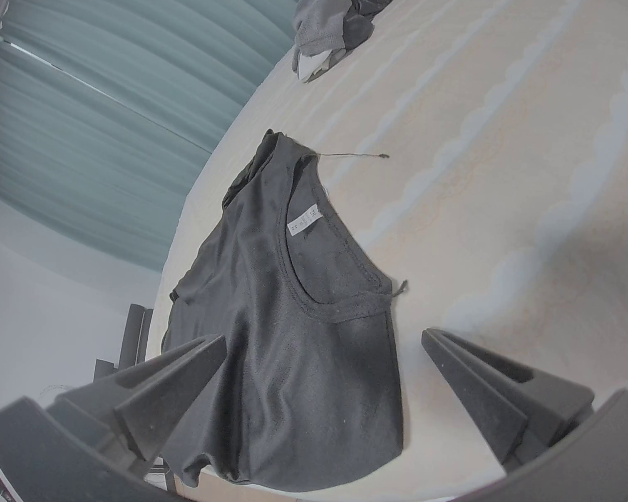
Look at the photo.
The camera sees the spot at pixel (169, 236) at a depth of 1897 mm.
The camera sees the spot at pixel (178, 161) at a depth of 1402 mm.
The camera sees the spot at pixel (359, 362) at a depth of 110 mm.
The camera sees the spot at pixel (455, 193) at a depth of 102 mm.
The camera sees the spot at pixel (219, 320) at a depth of 252 mm.
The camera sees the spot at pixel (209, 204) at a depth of 562 mm.
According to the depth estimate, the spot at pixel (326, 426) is 108 mm from the camera.
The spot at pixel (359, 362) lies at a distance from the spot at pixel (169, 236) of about 2316 mm.
